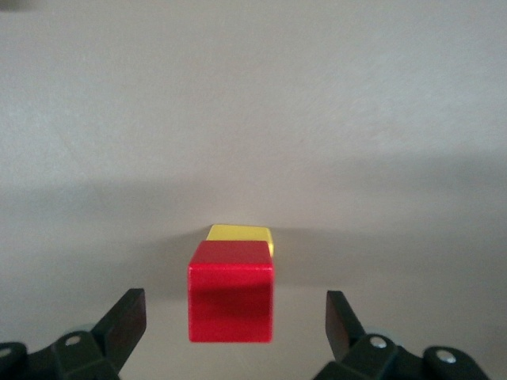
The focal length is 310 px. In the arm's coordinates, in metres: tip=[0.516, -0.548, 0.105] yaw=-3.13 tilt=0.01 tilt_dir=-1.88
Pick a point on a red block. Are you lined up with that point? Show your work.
Red block: pixel (231, 273)
Going straight down, the gripper lands at: (238, 295)
Error right in the image ≈ -0.004 m
Error up in the image ≈ 0.014 m
Image right, in the arm's axes = (cos(yaw), sin(yaw)) = (cos(-3.13), sin(-3.13)) = (-1.000, -0.012)
Image up, in the arm's axes = (-sin(yaw), cos(yaw)) = (0.012, -1.000)
Move = error right × image right + error up × image up = -0.004 × (-1.000, -0.012) + 0.014 × (0.012, -1.000) = (0.004, -0.014) m
New position = tip + move = (0.516, -0.548) + (0.004, -0.014) = (0.520, -0.562) m
Length of the move = √(0.004² + (-0.014)²) = 0.015 m
Lined up (within 0.02 m)? 0.015 < 0.02, so yes
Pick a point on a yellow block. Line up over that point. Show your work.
Yellow block: pixel (220, 231)
Going straight down, the gripper lands at: (238, 295)
Error right in the image ≈ -0.019 m
Error up in the image ≈ 0.023 m
Image right, in the arm's axes = (cos(yaw), sin(yaw)) = (cos(-3.13), sin(-3.13)) = (-1.000, -0.012)
Image up, in the arm's axes = (-sin(yaw), cos(yaw)) = (0.012, -1.000)
Move = error right × image right + error up × image up = -0.019 × (-1.000, -0.012) + 0.023 × (0.012, -1.000) = (0.019, -0.023) m
New position = tip + move = (0.516, -0.548) + (0.019, -0.023) = (0.535, -0.571) m
Length of the move = √(0.019² + (-0.023)²) = 0.030 m
Lined up before moving (within 0.02 m)? 0.030 ≥ 0.02, so no
